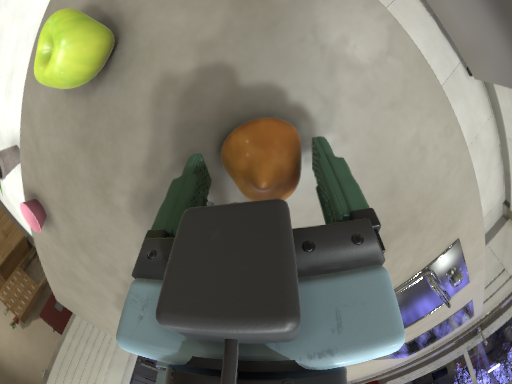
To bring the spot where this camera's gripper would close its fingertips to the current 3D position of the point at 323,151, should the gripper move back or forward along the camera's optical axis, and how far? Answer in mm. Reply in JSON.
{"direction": "back", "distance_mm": 30}

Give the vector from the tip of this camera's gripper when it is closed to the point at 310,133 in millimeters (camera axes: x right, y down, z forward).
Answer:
(44, -24, 9)

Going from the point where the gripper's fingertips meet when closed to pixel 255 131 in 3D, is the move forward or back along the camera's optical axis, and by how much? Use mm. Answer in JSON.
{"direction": "back", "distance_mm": 19}

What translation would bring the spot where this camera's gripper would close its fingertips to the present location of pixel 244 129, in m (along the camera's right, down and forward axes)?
(-0.010, -0.019, -0.016)

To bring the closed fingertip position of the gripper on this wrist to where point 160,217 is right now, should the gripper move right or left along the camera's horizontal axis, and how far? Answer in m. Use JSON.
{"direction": "left", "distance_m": 0.054}

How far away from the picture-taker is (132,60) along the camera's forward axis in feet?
0.438

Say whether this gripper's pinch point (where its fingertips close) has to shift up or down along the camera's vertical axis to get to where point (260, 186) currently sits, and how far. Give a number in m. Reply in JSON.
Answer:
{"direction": "down", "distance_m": 0.021}

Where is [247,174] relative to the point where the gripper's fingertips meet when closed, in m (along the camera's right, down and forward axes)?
(-0.007, 0.013, -0.023)

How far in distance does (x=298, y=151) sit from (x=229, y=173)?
53mm

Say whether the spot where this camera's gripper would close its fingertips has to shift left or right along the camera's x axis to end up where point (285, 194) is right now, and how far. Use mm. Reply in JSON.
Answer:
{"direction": "right", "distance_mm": 19}

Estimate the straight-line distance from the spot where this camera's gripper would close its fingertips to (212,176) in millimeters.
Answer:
55

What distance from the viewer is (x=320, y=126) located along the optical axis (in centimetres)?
16.1

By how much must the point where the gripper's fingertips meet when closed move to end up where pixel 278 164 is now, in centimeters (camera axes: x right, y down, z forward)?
(1.3, 0.7, -2.5)

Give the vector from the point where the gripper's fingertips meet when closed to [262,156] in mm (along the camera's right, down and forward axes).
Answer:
(2, 2, -26)

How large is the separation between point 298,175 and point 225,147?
5.7 centimetres

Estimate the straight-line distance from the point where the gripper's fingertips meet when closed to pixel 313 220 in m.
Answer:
0.097

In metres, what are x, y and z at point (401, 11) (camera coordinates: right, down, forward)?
(0.817, -1.014, 0.643)

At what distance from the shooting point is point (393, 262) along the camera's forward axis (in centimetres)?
24.9

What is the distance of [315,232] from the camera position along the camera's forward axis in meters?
0.071

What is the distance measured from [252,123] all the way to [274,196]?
5.4cm
